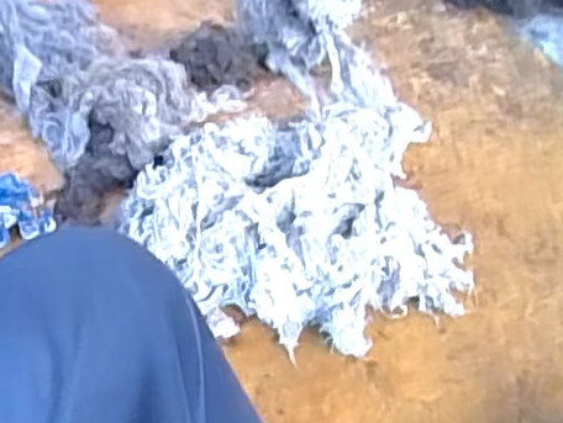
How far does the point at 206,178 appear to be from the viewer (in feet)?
3.295

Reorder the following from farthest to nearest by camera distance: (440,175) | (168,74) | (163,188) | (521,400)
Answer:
(168,74) > (440,175) > (163,188) > (521,400)

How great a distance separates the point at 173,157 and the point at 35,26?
0.463 metres

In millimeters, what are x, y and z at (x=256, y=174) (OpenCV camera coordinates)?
(-34, -50, 1042)

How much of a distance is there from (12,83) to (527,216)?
830mm

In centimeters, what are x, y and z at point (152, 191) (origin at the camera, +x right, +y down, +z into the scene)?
(-16.2, -2.5, 96.6)

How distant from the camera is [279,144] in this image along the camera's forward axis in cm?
105.8

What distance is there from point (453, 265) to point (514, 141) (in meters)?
0.279

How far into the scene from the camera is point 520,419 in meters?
0.857

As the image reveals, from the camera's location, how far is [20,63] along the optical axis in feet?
4.130

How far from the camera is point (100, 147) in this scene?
1.167 metres

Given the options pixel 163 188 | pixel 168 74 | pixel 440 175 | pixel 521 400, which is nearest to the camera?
pixel 521 400

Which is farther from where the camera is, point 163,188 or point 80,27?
point 80,27

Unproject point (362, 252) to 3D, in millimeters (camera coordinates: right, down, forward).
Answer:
(98, 49, 923)

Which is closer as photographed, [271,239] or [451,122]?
[271,239]

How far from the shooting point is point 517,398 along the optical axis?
87.7cm

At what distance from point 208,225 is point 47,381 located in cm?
59.1

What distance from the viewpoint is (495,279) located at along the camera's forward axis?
98.7 cm

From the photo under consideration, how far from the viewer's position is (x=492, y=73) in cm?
127.0

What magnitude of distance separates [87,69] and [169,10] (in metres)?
0.286

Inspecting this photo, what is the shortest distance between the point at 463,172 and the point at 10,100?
738 mm

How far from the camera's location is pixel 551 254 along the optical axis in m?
1.011

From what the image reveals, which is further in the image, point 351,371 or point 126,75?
point 126,75
